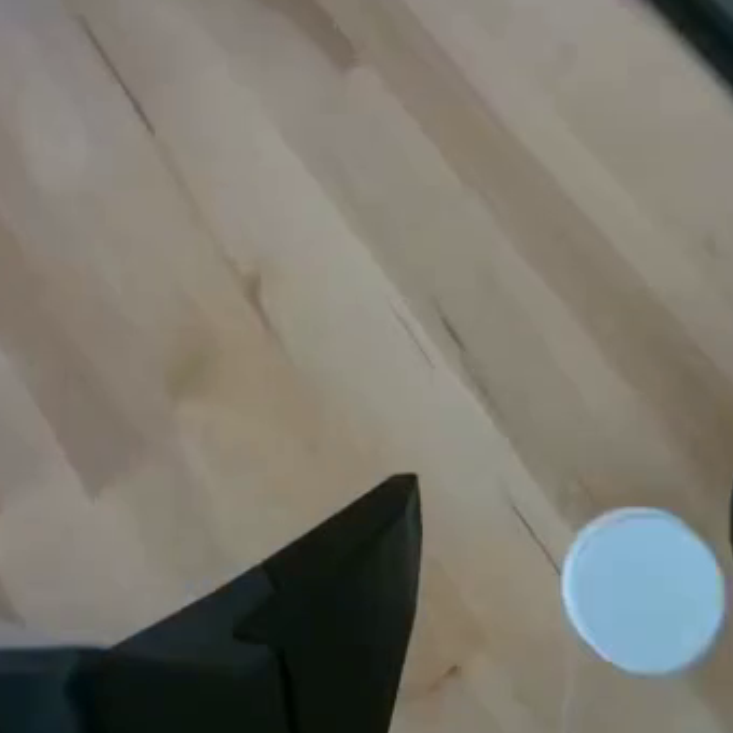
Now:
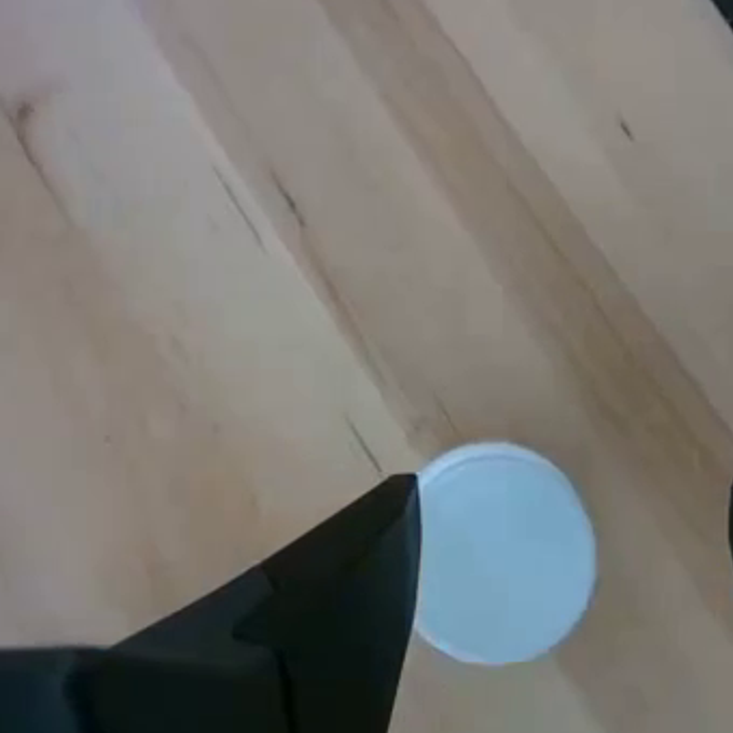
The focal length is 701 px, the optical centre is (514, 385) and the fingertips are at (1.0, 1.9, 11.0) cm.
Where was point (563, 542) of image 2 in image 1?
[694, 582]
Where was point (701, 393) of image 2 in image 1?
out of view
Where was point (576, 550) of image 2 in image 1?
[707, 589]
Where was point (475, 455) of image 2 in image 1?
[614, 519]
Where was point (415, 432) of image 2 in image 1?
[562, 505]
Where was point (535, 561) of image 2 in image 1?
[677, 591]
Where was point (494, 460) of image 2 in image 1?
[630, 521]
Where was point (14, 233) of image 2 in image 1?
[251, 373]
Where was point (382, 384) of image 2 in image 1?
[533, 469]
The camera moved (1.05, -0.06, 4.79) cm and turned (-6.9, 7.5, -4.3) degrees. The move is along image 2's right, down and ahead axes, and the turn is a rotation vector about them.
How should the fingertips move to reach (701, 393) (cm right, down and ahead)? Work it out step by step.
Same point in image 1: out of view, so can't triangulate
Depth ≈ 20.0 cm
Right of the camera = (x - centre x) · depth / focal length = (701 - 514) · 20.0 / 701 = 5.3 cm
Down from the camera = (y - centre y) · depth / focal length = (393 - 385) · 20.0 / 701 = 0.2 cm
From the fingertips = (right, down, depth) - fingertips = (5.3, 0.2, 20.0) - (1.0, 1.9, 11.0) = (4.3, -1.7, 9.0) cm
Between the fingers? no
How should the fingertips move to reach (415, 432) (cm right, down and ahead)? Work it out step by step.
Same point in image 1: (562, 505)
Lens distortion: small
With the camera's turn undone = (562, 505) rotated by (6.9, -7.5, 4.3) degrees = (464, 419)
Disparity in x = 464 - 415 = 49 px
Pixels from centre = 464 - 514 = -50 px
Depth = (focal length · move right - pixels from centre · move ahead) / disparity = (701 · 1.05 - (-50) · 4.79) / 49 = (736.05 - (-239.5)) / 49 = 975.55 / 49 = 19.9 cm
Right of the camera = (x - centre x) · depth / focal length = (415 - 514) · 19.9 / 701 = -2.8 cm
Down from the camera = (y - centre y) · depth / focal length = (432 - 385) · 19.9 / 701 = 1.3 cm
From the fingertips = (right, down, depth) - fingertips = (-2.8, 1.3, 19.9) - (1.0, 1.9, 11.0) = (-3.8, -0.6, 8.9) cm
Between the fingers? no
